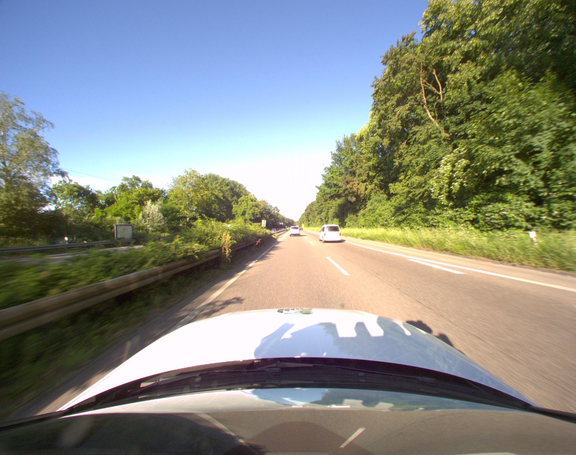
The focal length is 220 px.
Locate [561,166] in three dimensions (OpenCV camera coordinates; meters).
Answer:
(11.66, -2.55, 9.31)

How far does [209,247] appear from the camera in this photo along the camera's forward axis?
7352 millimetres

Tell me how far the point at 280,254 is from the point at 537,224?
12068mm

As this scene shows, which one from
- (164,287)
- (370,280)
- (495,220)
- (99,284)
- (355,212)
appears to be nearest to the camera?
(99,284)

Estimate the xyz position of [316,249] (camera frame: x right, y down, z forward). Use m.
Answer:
(1.63, 1.54, 14.66)

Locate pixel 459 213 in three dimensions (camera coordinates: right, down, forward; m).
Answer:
(11.29, -0.83, 14.57)

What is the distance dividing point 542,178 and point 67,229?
34925 millimetres

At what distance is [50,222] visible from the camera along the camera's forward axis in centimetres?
2021

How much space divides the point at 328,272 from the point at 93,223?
3120 centimetres

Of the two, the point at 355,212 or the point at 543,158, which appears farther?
the point at 355,212

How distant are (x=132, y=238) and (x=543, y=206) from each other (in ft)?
112

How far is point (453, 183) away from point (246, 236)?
43.7ft

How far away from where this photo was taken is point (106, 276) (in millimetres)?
3415

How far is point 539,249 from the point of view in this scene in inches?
298

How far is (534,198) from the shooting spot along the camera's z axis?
10750 mm

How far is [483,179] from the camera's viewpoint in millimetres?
15614

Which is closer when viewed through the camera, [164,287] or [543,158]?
[164,287]

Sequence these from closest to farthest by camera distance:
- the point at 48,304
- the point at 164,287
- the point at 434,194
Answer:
1. the point at 48,304
2. the point at 164,287
3. the point at 434,194

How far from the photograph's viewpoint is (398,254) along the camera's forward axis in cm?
1129

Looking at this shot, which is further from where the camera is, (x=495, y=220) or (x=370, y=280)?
(x=495, y=220)

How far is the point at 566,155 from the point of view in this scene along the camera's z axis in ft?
29.4

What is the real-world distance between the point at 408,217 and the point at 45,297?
2359cm

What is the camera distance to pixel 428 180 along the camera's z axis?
1732cm
